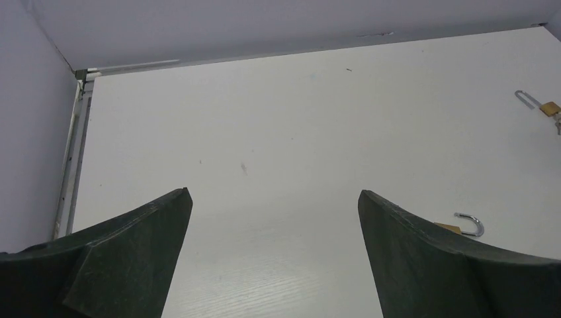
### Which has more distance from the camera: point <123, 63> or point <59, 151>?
Point <123, 63>.

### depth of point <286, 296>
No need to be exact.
39 centimetres.

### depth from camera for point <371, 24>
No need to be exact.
66 centimetres.

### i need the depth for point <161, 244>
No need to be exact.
11 centimetres.

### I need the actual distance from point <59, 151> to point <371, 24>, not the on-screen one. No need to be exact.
69 centimetres.

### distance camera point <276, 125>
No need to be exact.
53 centimetres.

